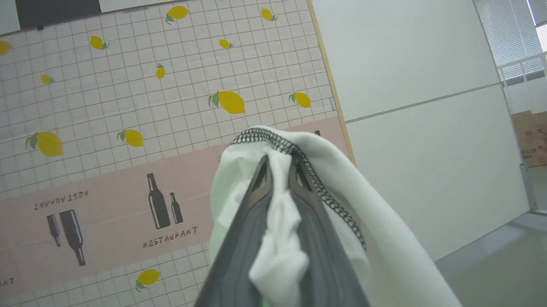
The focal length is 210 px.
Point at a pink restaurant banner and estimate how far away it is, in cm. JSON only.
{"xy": [84, 227], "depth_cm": 67.5}
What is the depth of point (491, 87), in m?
1.070
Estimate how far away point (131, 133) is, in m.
0.699
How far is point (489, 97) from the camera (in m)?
1.067
